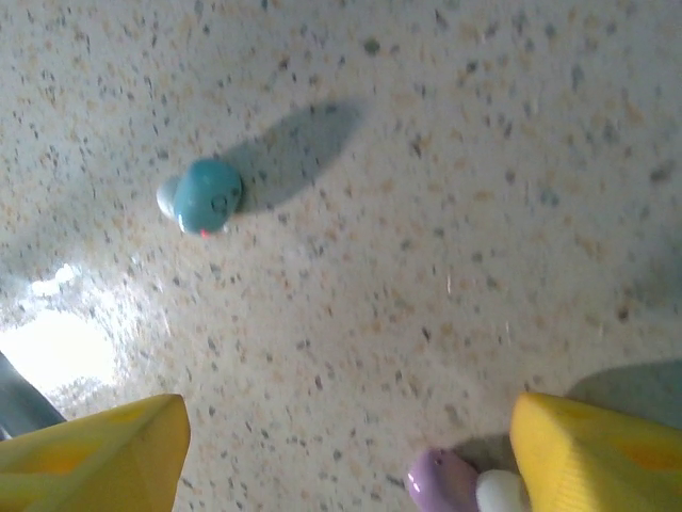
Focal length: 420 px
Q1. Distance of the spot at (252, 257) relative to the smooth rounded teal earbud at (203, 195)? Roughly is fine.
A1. 23mm

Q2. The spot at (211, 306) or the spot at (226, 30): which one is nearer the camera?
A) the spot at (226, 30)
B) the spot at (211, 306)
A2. A) the spot at (226, 30)

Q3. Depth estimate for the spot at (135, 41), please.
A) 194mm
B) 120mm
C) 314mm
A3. B) 120mm

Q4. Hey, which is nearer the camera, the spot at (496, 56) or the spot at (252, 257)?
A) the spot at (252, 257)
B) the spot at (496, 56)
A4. B) the spot at (496, 56)

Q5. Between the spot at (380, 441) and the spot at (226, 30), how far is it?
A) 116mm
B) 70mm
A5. A) 116mm

